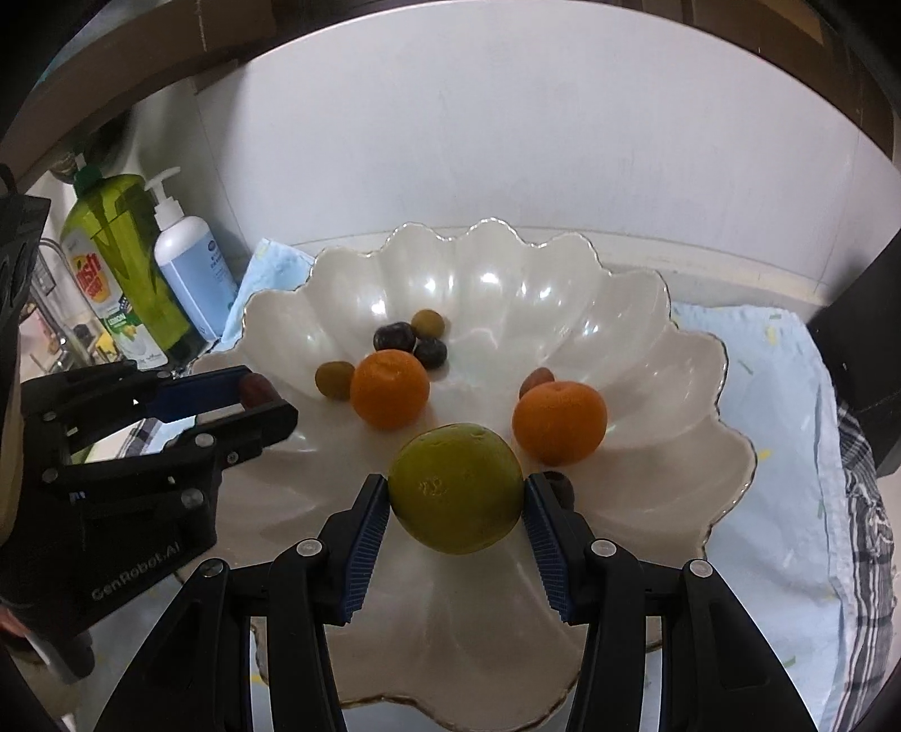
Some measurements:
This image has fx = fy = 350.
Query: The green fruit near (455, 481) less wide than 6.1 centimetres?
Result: yes
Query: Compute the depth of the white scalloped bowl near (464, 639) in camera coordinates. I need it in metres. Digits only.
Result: 0.111
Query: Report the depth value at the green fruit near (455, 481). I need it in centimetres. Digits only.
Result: 10.3
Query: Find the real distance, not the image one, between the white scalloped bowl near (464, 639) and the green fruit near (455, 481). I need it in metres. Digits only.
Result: 0.071
